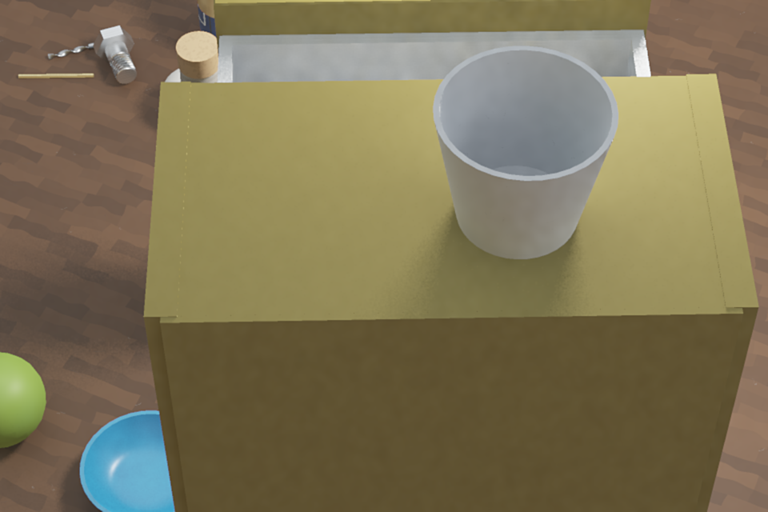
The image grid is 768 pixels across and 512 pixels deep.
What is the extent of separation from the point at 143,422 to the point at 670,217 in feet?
1.975

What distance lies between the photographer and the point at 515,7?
1130 mm

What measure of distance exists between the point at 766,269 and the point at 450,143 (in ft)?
2.397

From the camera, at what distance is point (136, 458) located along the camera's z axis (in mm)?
1468

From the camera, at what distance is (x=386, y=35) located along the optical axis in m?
1.143

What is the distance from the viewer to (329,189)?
100.7cm

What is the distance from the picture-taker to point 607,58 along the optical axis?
115.3cm

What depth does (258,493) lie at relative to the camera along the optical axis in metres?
1.076

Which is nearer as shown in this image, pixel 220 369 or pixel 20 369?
pixel 220 369

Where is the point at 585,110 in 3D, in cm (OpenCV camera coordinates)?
(10.2, -7.4, 96.7)

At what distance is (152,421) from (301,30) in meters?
0.443

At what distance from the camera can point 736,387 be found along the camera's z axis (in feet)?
3.319

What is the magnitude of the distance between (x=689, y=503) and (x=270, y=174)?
31.1cm

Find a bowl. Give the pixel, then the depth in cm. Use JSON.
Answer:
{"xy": [128, 466], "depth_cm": 146.4}

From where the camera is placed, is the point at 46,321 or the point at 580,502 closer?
the point at 580,502

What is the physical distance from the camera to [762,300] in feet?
5.156

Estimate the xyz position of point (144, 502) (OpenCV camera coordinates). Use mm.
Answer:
(-182, 186, 1444)

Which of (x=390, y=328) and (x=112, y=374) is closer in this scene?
(x=390, y=328)

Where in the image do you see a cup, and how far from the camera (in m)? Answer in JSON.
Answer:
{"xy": [522, 136], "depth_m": 0.999}
